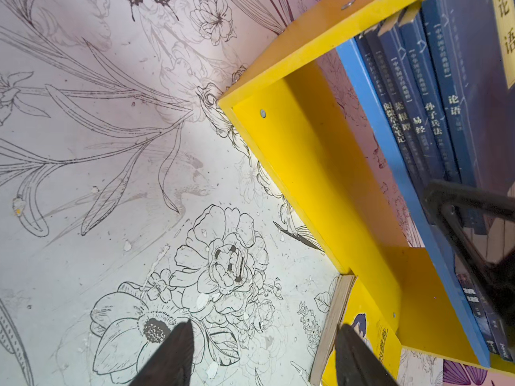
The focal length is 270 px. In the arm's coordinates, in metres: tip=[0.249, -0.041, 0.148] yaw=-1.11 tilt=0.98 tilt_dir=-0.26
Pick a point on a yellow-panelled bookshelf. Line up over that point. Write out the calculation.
Yellow-panelled bookshelf: at (309, 169)
Going straight down, the gripper lands at: (120, 294)
Error right in the picture ≈ 0.217 m
Error up in the picture ≈ 0.128 m
Picture right, in the arm's axes = (cos(yaw), sin(yaw)) = (cos(-1.11), sin(-1.11)) = (0.445, -0.896)
Picture up, in the arm's axes = (-sin(yaw), cos(yaw)) = (0.896, 0.445)
Move = error right × picture right + error up × picture up = 0.217 × (0.445, -0.896) + 0.128 × (0.896, 0.445) = (0.211, -0.137) m
Goal = tip + move = (0.249, -0.041) + (0.211, -0.137) = (0.460, -0.178) m
Distance to move = √(0.211² + (-0.137)²) = 0.252 m
Lined up before the move (within 0.02 m)? 0.252 ≥ 0.02, so no
